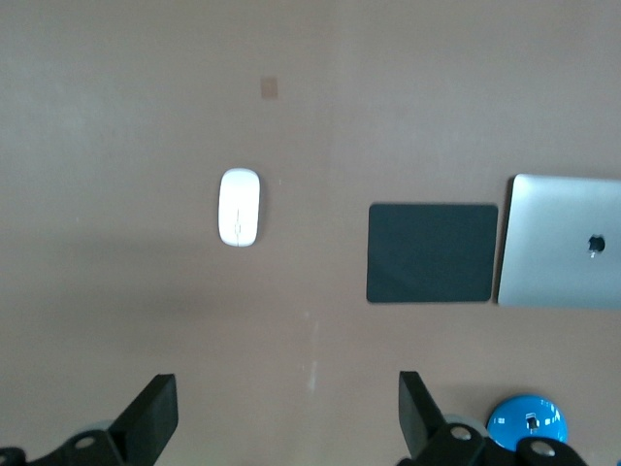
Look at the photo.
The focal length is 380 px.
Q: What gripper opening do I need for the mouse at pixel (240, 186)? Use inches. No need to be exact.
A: Something like 2 inches.
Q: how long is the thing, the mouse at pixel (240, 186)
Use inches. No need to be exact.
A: Approximately 5 inches.
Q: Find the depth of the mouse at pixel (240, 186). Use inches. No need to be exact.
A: Close to 22 inches.
